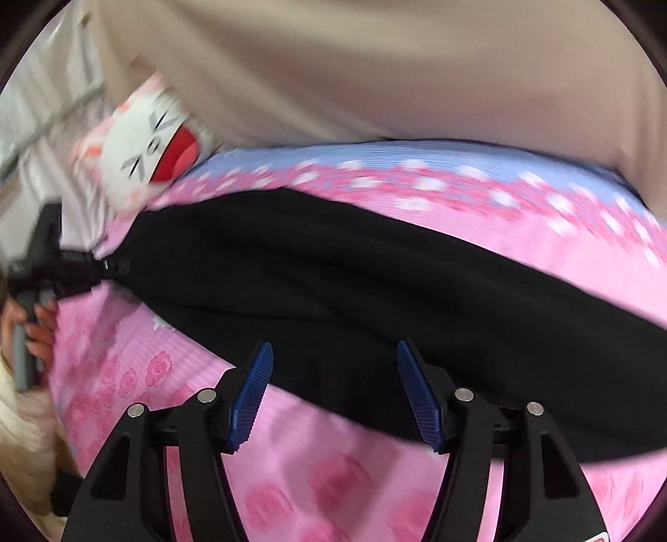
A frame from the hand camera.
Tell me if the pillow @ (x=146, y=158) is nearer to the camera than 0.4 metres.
no
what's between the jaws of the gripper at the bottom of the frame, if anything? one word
Nothing
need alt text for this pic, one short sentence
A black garment lies on a bed with a pink floral sheet, with grippers nearby.
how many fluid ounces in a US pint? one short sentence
There are 16 US fluid ounces in a US pint.
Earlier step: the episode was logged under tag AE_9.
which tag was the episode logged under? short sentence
The episode was logged under tag AE_9.
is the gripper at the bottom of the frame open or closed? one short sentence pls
The gripper at the bottom is open.
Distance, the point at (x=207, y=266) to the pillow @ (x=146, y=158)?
0.50 metres
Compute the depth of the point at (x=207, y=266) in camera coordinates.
0.26 metres
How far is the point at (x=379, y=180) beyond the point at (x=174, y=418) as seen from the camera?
0.27 metres
